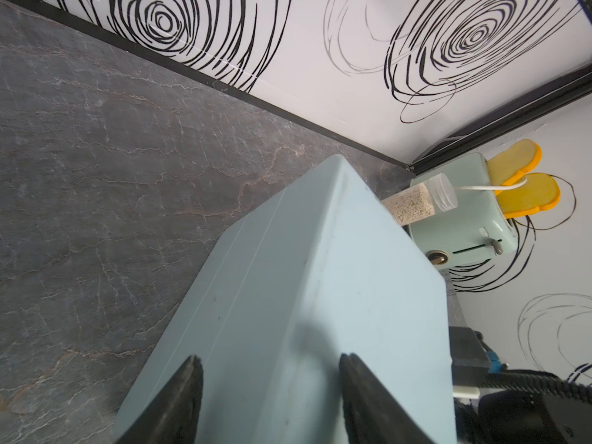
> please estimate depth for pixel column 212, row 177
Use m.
0.284 m.
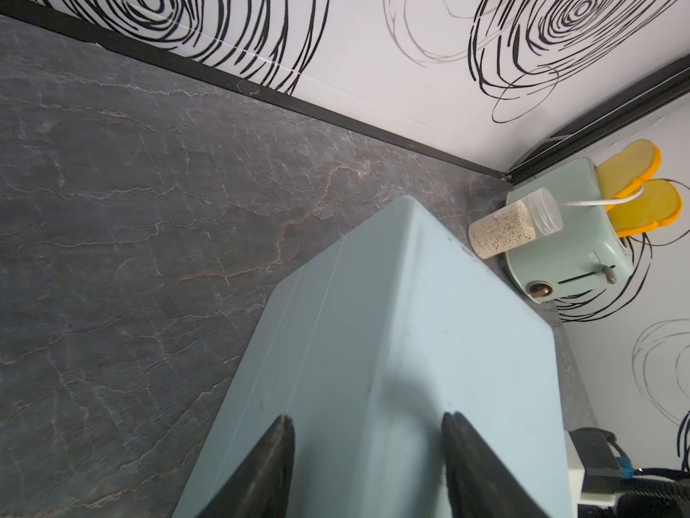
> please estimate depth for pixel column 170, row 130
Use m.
0.248 m.
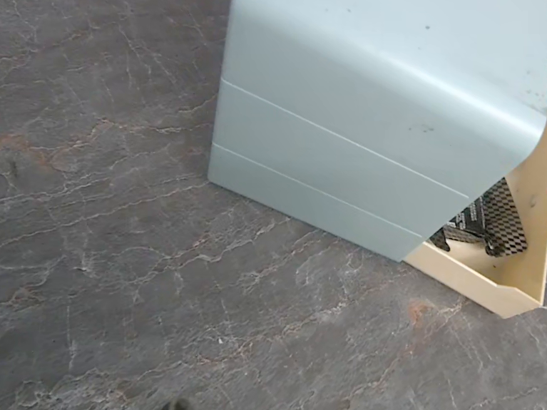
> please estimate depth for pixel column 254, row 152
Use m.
0.260 m.
